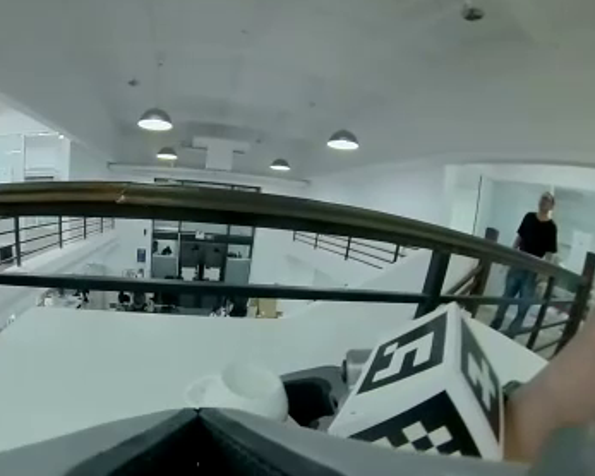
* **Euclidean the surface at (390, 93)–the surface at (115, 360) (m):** 5.79
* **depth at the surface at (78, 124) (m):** 3.35
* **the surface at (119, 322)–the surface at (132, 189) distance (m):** 0.29
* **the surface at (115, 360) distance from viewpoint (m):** 0.26
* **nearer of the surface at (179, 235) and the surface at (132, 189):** surface at (132, 189)
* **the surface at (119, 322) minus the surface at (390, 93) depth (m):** -4.52
